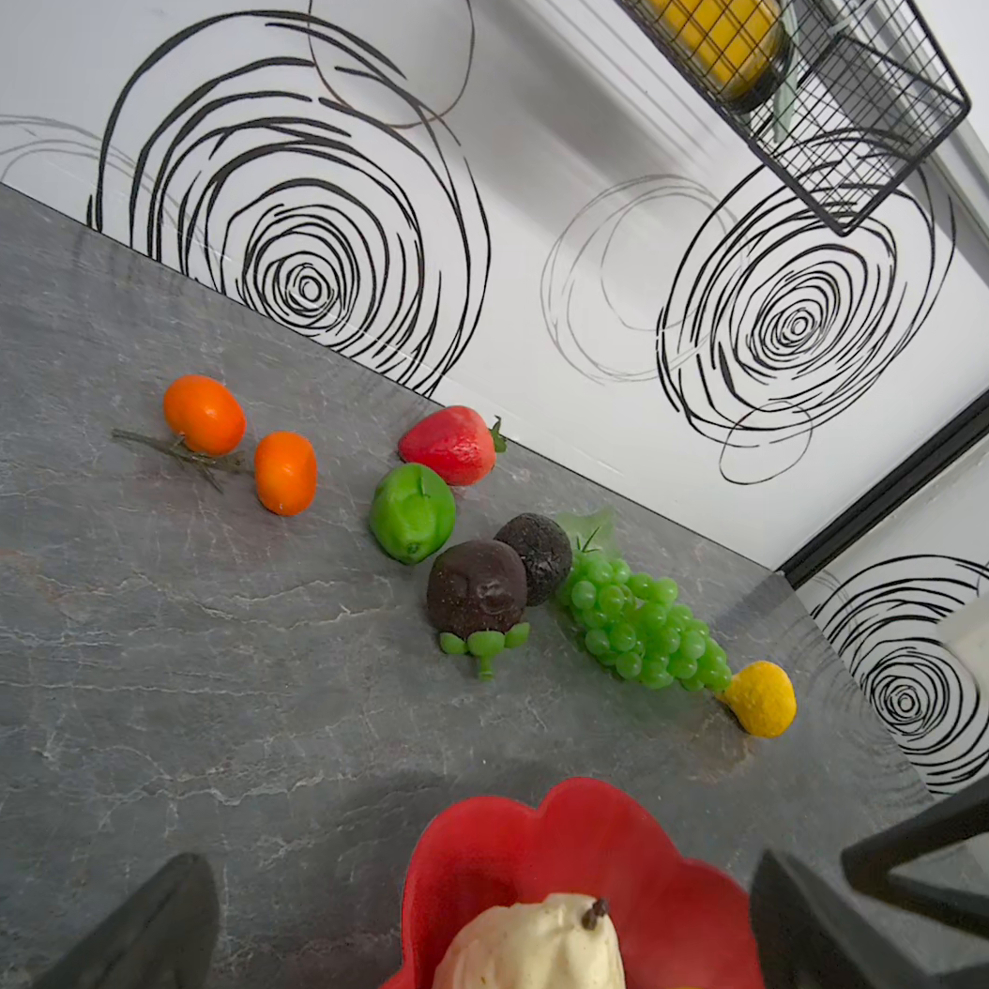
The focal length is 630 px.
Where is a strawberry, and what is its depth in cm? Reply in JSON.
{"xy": [448, 447], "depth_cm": 47.1}
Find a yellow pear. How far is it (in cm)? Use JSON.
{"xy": [761, 697], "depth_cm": 50.7}
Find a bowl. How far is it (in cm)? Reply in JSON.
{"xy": [566, 827], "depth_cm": 27.9}
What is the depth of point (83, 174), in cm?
46.0
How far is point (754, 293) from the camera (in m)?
0.646
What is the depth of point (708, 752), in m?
0.472
